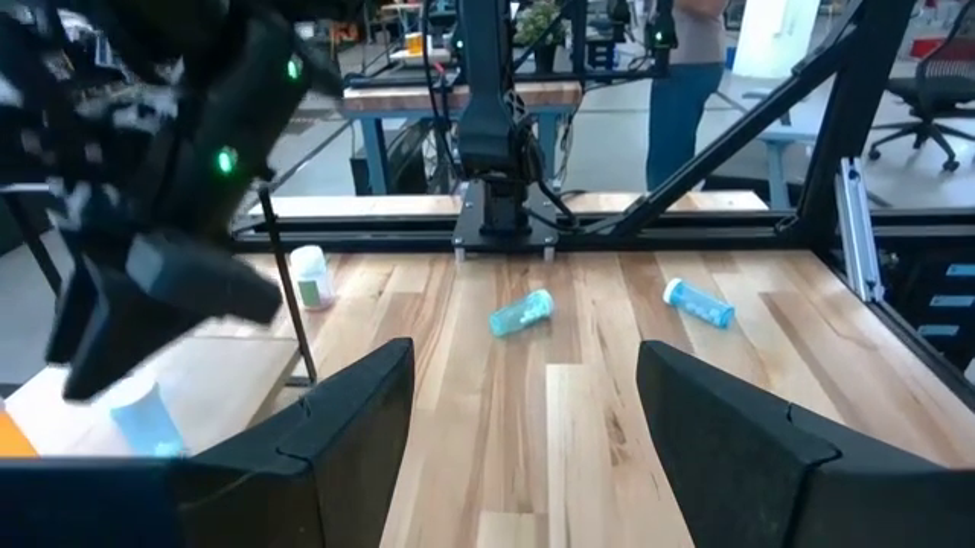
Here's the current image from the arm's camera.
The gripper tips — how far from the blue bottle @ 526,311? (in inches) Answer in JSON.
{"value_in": 14.3}
